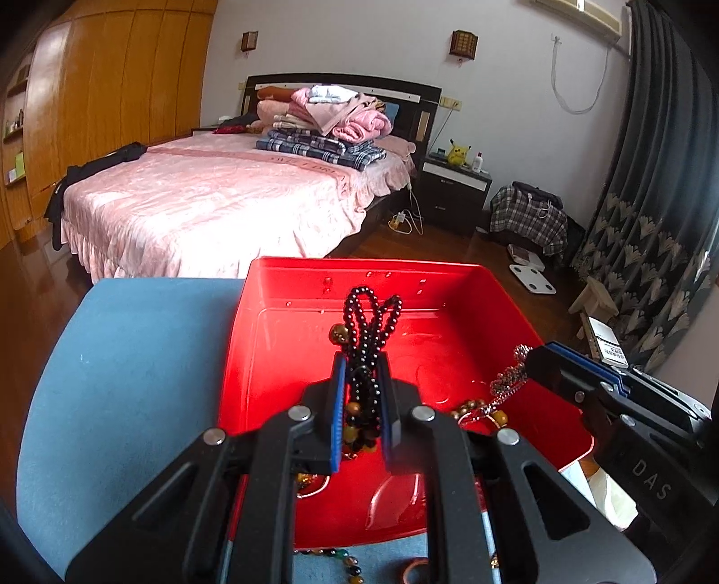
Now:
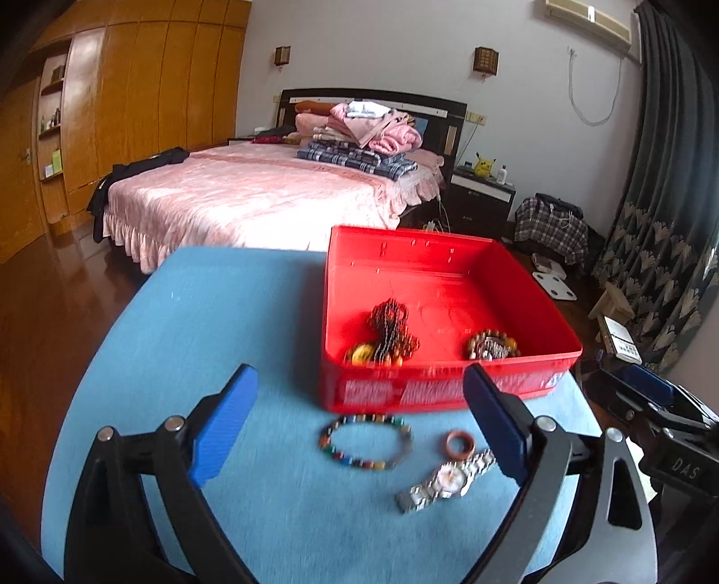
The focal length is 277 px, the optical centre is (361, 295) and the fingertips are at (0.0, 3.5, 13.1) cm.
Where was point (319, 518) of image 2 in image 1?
out of view
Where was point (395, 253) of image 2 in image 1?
[345, 288]
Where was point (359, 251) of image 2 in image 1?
[296, 289]
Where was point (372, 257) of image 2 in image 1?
[313, 295]
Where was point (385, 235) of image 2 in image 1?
[331, 266]
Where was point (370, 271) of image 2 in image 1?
[312, 312]
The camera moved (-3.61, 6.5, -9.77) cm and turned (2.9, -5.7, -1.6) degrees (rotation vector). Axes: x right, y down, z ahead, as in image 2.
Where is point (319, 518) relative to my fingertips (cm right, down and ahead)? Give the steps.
In image 1: out of view, so can't triangulate
Estimated depth: about 13.8 cm
Right of the camera: about -2.8 cm
Down from the camera: about 14.9 cm
From the fingertips = (right, down, depth) - fingertips = (-2.8, 14.9, 13.8) - (0.0, 3.5, 13.1) = (-2.8, 11.4, 0.7) cm
If I closed now, would that point be between the fingertips? no
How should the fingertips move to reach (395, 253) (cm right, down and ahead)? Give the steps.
In image 1: (345, 288)
Lens distortion: small
Without the rotation = (345, 288) rotated by (-2.9, 5.7, 1.6) degrees = (373, 302)
Disparity in y = 302 - 253 = 49 px
Pixels from centre = 302 - 295 = 7 px
Depth = (focal length * move down - pixels from centre * move ahead) / disparity = (277 * 6.5 - 7 * (-9.77)) / 49 = (1800.5 - (-68.39)) / 49 = 1868.89 / 49 = 38.1 cm
Right of the camera = (x - centre x) * depth / focal length = (395 - 361) * 38.1 / 277 = 4.7 cm
Down from the camera = (y - centre y) * depth / focal length = (253 - 295) * 38.1 / 277 = -5.8 cm
From the fingertips = (right, down, depth) - fingertips = (4.7, -5.8, 38.1) - (0.0, 3.5, 13.1) = (4.7, -9.3, 25.0) cm
If I closed now, would that point be between the fingertips? no
